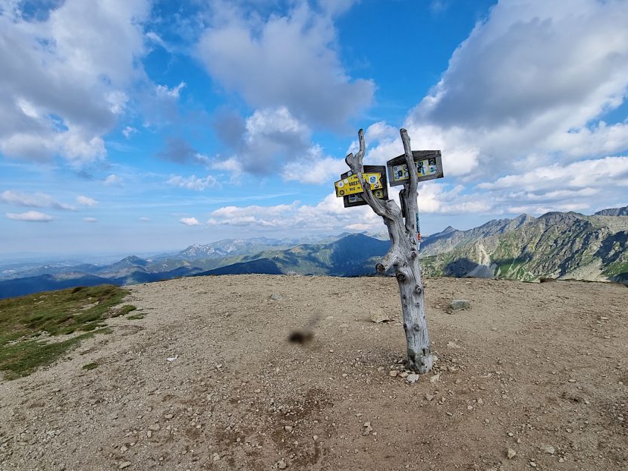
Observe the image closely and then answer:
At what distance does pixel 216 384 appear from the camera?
36.4 ft

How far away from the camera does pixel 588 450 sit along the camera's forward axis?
7562 mm

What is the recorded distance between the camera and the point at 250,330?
16.7 metres

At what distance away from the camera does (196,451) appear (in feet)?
26.1

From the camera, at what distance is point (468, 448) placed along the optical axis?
7.81m

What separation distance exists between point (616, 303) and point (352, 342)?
15.9 meters

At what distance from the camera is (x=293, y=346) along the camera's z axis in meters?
14.1

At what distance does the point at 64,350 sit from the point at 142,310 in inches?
281

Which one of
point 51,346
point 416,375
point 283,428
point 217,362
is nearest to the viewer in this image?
point 283,428

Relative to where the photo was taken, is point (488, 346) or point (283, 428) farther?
point (488, 346)

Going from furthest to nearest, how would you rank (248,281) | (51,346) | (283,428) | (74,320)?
(248,281) > (74,320) > (51,346) > (283,428)

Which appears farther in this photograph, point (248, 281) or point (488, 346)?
point (248, 281)

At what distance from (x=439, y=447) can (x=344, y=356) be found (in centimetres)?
537

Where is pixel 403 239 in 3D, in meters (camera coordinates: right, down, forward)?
(2.99, 0.16, 10.87)

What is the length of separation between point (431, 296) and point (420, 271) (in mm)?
12354

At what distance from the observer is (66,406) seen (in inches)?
390

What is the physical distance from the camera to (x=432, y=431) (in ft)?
27.6

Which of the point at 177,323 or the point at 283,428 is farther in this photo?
the point at 177,323

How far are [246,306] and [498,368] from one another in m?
15.2

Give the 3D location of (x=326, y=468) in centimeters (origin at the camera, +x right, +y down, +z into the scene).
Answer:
(27, 553, 748)

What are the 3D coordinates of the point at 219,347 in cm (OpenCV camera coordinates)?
(-446, 528, 1446)

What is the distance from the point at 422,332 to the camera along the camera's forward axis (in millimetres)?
10923

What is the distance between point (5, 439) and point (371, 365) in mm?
11427
